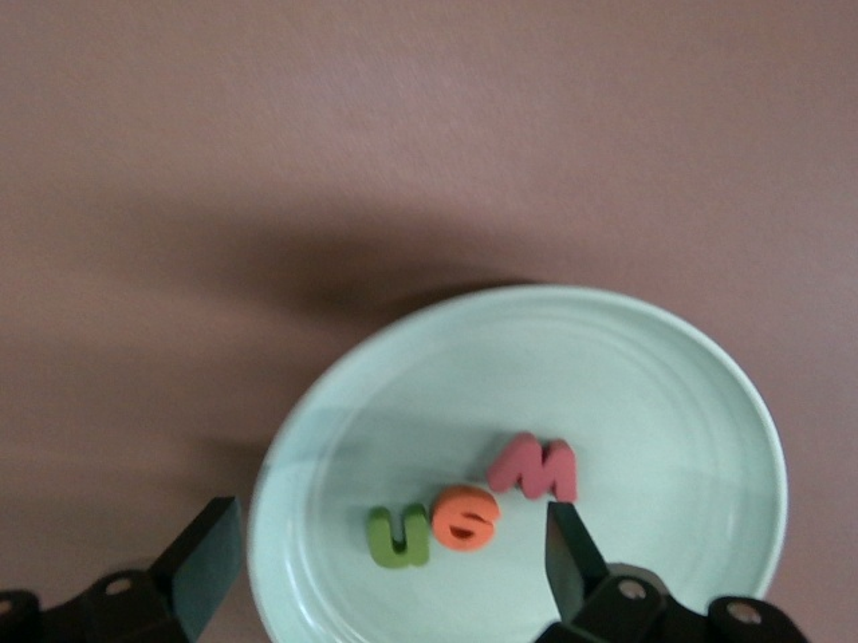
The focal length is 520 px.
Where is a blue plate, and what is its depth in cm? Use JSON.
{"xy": [672, 434], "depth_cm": 20.4}
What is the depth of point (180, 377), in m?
0.191
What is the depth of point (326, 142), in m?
0.175
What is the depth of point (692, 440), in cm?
20.4
